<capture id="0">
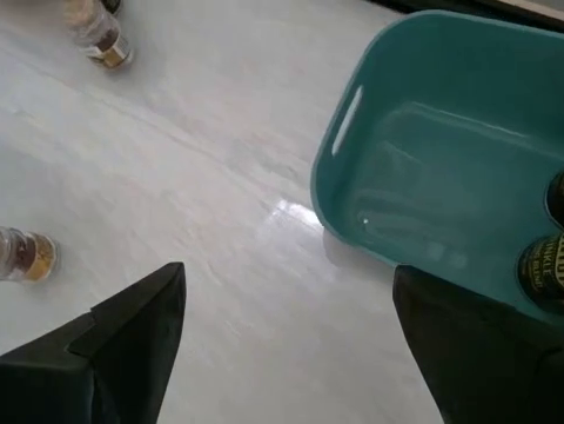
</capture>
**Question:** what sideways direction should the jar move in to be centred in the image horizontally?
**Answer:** right

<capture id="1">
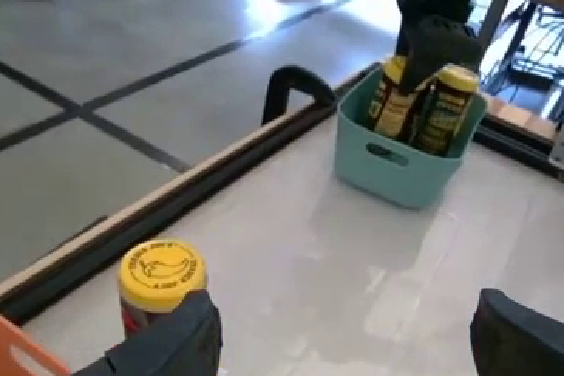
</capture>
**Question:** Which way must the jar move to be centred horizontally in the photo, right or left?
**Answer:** right

